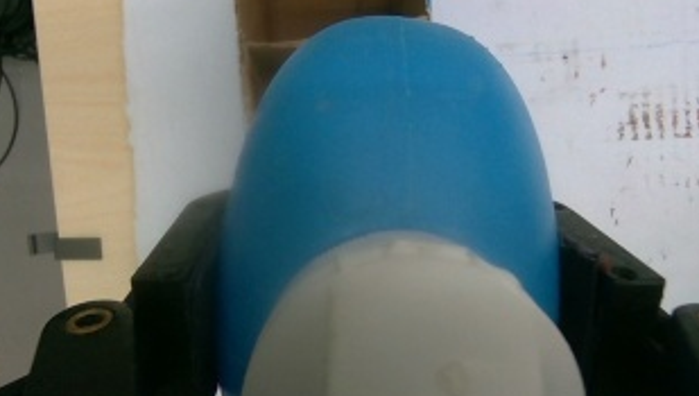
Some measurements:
depth from camera for the spot at pixel (191,87)
In centimetres, please. A rough figure will do. -> 42
I'd like to know the distance between the spot at pixel (10,317) and the spot at pixel (331,231). In centimetres, please. A rough figure will do. -> 137
From the camera, how far is the spot at pixel (10,317) (centimetres)? A rough figure will do. -> 113
